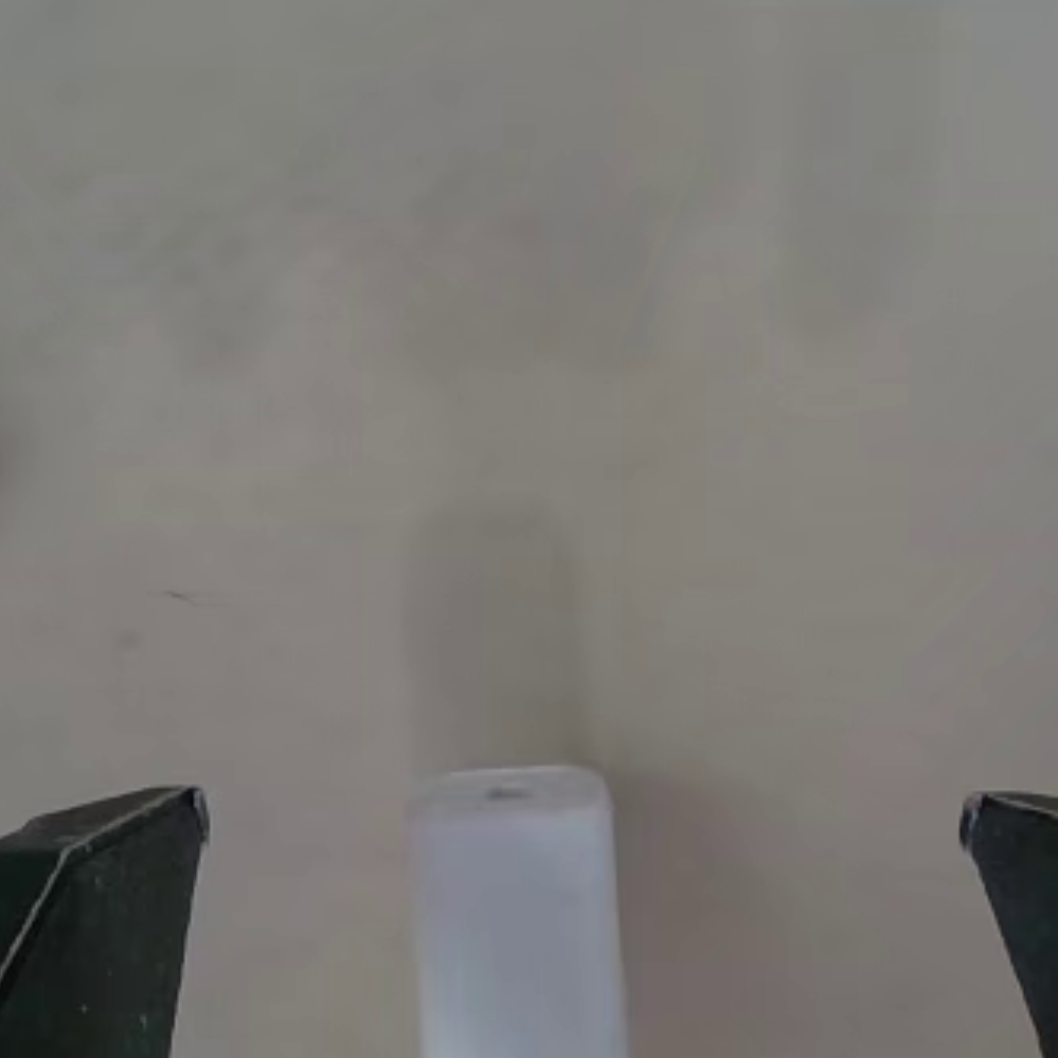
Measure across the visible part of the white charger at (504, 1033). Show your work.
Actual span ~ 2.2 cm
Opposite edges: (422, 1038), (628, 1026)
Apparent span = sqrt((628 - 422)**2 + (1038 - 1026)**2) = 206 px
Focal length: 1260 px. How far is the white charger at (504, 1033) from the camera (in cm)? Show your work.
Depth = focal length * actual span / apparent span = 1260 * 2.2 / 206 = 13.5 cm
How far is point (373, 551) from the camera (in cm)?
16.1
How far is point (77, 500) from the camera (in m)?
0.159
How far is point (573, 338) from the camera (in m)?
0.159
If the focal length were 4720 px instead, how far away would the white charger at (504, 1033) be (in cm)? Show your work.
Depth = focal length * actual span / apparent span = 4720 * 2.2 / 206 = 50.4 cm
